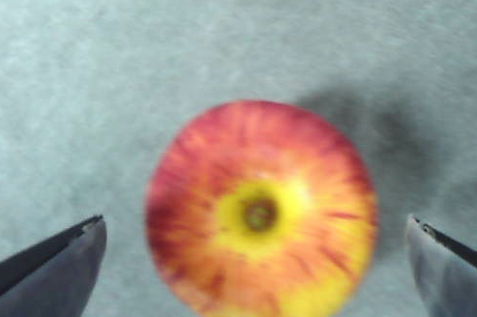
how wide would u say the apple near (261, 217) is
Approx. 6.3 centimetres.

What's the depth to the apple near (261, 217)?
Approx. 11.5 centimetres.

